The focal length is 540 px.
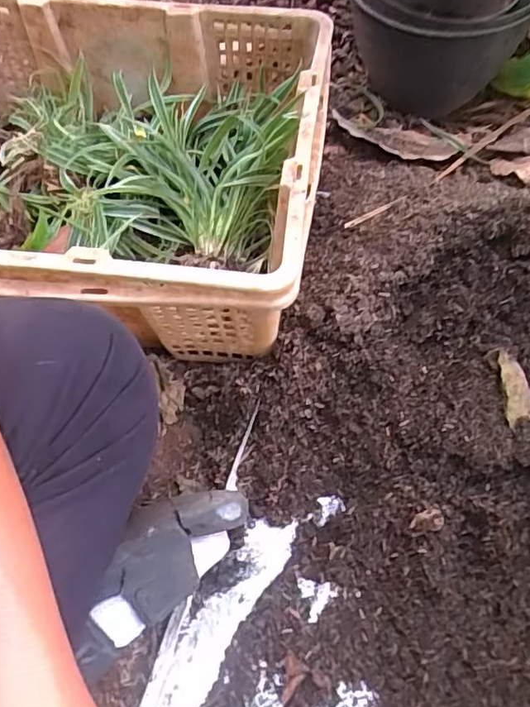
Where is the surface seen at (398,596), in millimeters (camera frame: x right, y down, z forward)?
(112, 202, 466)

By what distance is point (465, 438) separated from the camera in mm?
460

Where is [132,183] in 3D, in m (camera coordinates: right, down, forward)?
(-0.138, -0.178, 0.563)

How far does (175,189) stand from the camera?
0.574m

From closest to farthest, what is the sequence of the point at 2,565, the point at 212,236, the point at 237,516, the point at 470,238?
the point at 2,565, the point at 237,516, the point at 470,238, the point at 212,236

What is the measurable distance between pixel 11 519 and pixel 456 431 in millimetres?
344

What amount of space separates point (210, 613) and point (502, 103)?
27.02 inches

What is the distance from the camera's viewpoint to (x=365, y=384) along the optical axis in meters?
0.497

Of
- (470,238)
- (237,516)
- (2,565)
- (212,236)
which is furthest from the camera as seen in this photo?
(212,236)

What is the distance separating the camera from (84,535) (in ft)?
1.192

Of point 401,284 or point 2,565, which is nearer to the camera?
point 2,565

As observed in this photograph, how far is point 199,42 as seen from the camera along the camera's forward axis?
565mm

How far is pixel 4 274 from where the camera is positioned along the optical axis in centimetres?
42.8

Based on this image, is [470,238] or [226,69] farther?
[226,69]

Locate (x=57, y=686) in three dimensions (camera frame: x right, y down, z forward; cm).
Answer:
(-9.0, 14.4, 25.0)

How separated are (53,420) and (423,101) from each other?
60.3 centimetres

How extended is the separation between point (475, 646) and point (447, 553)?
2.67 inches

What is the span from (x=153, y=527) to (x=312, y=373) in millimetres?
196

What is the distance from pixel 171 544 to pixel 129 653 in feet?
0.394

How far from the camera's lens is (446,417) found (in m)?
0.474

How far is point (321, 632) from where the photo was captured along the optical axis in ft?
1.515

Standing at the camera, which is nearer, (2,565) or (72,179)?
(2,565)

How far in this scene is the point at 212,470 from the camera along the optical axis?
1.708ft
